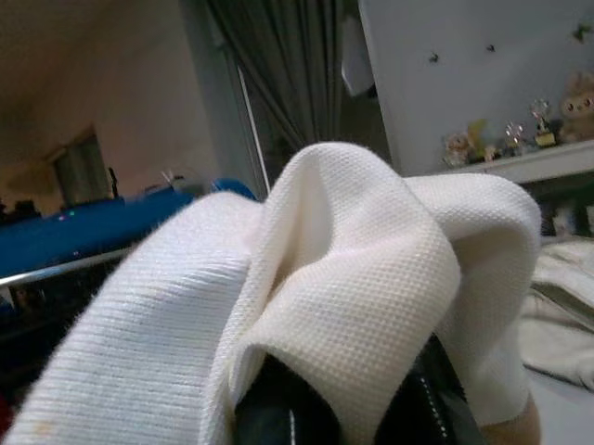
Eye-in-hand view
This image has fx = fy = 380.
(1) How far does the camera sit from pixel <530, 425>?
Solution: Roughly 10 centimetres.
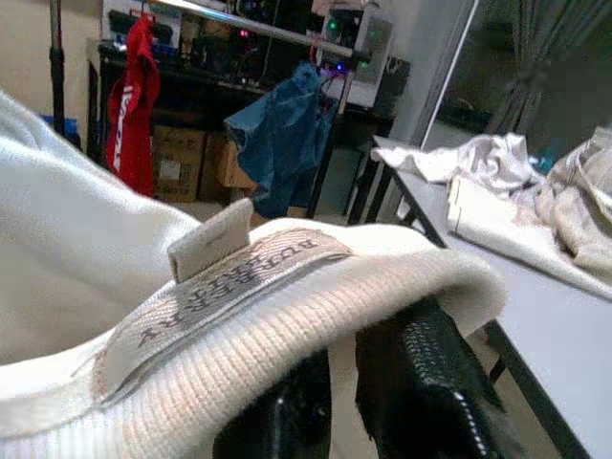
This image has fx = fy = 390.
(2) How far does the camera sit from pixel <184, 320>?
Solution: Roughly 7 centimetres.
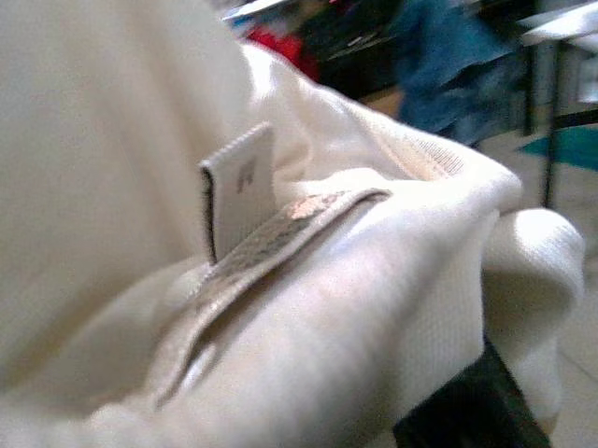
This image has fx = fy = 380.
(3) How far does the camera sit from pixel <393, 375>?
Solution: Roughly 6 centimetres.
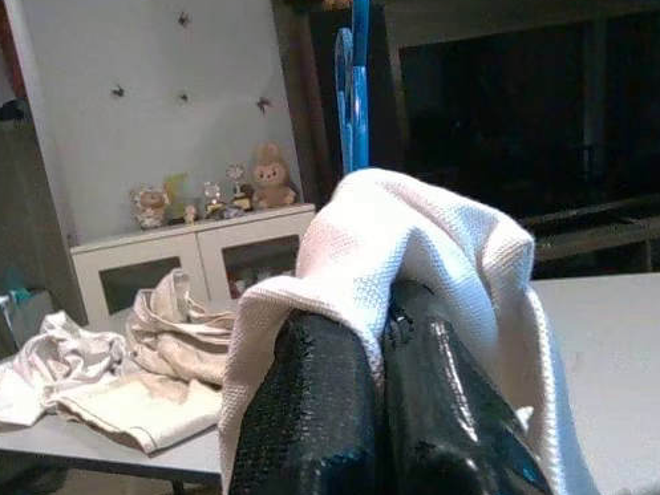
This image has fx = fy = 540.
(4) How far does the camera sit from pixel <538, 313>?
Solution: Roughly 10 centimetres.
